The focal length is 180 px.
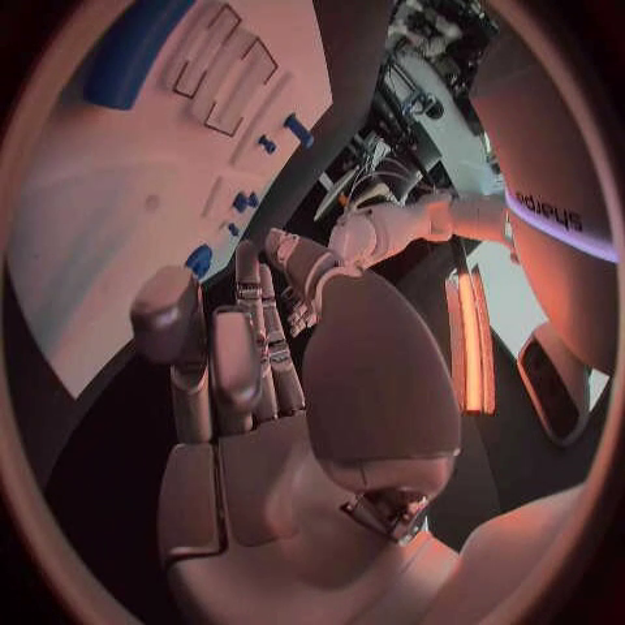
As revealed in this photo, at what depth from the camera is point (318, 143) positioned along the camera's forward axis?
0.34 meters

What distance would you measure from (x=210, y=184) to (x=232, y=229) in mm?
102

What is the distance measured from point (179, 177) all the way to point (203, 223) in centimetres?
9.2

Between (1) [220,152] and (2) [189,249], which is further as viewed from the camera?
(2) [189,249]

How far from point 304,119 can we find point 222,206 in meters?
0.17

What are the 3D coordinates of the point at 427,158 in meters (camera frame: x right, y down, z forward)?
(1.042, -1.069, 1.076)

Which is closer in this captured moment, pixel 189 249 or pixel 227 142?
pixel 227 142

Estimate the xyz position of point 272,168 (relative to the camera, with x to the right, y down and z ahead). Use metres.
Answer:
(-0.061, -0.202, 0.264)

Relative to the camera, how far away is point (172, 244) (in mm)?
168

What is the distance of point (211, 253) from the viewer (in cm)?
26.9

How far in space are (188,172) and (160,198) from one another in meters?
0.03

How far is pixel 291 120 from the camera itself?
0.582 ft

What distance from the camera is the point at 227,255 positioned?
0.38 meters

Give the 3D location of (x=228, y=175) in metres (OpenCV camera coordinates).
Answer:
(-0.099, -0.137, 0.180)

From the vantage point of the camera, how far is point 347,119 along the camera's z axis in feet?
1.12

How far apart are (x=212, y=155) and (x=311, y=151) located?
29.7 cm

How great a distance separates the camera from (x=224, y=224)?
0.26 meters

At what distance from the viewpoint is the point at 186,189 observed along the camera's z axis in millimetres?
136

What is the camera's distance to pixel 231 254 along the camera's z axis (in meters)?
0.40

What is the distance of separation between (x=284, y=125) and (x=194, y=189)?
139mm
